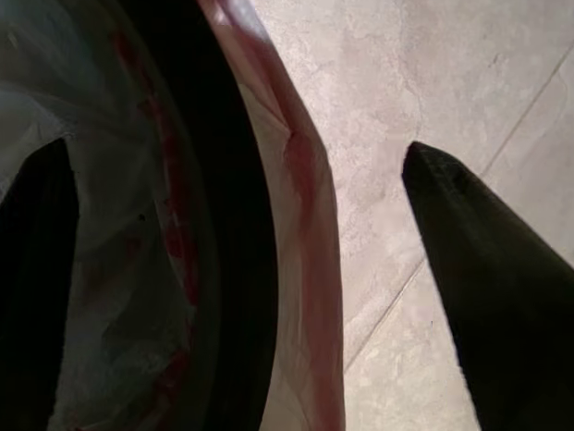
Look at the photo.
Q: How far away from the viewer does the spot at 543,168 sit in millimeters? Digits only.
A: 502
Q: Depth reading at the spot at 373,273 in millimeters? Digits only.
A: 478
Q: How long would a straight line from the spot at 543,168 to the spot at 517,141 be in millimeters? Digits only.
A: 36
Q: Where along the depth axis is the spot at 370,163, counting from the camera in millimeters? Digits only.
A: 448
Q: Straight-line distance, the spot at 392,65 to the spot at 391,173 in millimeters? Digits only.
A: 79
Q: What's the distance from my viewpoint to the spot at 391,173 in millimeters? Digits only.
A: 456
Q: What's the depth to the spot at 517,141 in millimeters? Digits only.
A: 486
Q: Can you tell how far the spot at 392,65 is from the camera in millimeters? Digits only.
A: 431
